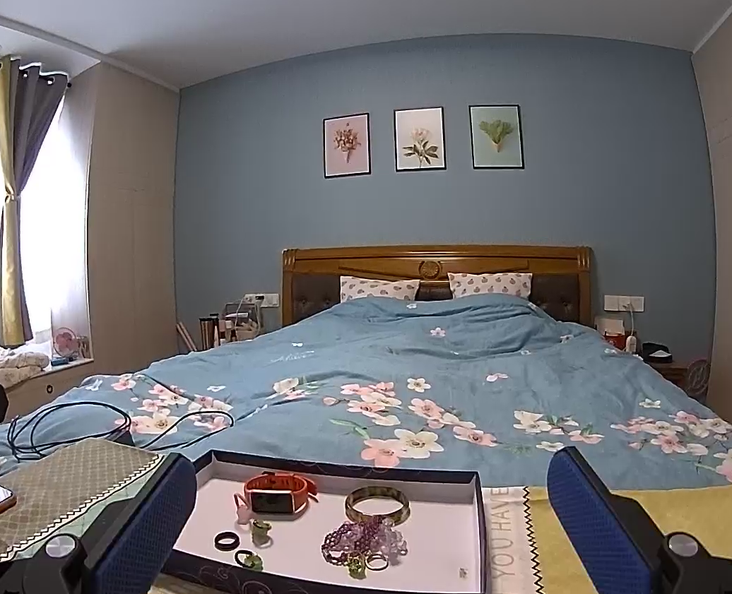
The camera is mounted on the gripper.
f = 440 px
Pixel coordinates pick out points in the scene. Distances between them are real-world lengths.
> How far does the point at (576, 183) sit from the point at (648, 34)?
Going straight from the point at (648, 34) to the point at (576, 183) covers 1.18 m.
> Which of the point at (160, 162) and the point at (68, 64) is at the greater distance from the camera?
Seen from the camera, of the point at (160, 162) and the point at (68, 64) the further one is the point at (160, 162).
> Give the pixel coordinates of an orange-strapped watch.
(280, 495)
